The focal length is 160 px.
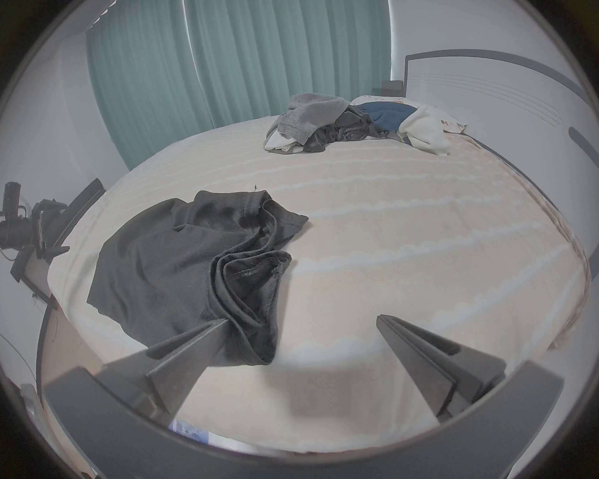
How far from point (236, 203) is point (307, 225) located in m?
0.084

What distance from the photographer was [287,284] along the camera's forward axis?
14.3cm

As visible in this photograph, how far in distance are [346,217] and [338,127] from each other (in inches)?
13.42

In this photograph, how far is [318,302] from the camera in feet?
0.421

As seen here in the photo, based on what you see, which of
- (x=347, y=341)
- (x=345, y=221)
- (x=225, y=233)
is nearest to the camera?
(x=347, y=341)

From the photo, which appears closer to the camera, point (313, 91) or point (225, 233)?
point (225, 233)

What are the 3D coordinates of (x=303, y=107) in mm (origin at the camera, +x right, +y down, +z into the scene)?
(11, -299, 304)

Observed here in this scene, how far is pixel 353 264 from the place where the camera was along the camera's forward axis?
14.9cm

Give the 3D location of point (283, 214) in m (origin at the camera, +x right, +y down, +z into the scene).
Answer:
(-0.018, -0.029, 0.186)

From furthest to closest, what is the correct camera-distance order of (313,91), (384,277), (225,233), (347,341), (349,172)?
(313,91) > (349,172) > (225,233) > (384,277) > (347,341)

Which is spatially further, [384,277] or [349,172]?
[349,172]

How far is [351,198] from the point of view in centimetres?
21.8

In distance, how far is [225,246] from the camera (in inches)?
6.19

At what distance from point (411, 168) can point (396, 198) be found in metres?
0.136

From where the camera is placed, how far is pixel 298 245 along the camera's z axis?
0.173 metres

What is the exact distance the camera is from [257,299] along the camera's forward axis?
12.7 cm

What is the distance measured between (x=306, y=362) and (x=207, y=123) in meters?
1.949

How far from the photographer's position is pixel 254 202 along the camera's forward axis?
0.542 ft

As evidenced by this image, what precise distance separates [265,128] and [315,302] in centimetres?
81.0

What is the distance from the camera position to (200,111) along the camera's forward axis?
3.847ft

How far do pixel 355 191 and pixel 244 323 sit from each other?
0.715ft

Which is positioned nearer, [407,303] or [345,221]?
[407,303]

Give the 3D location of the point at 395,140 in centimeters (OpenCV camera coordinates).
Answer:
(29.3, -30.3, 40.1)
